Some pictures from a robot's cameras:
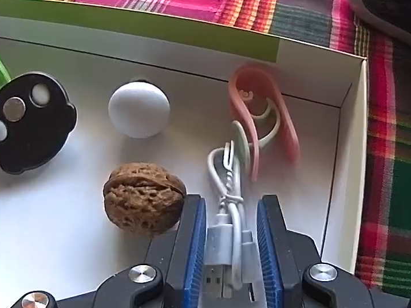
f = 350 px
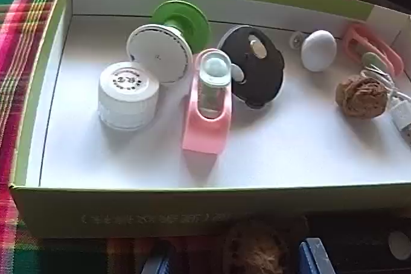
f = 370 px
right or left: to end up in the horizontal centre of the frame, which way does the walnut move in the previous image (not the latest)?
right
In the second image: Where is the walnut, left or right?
right
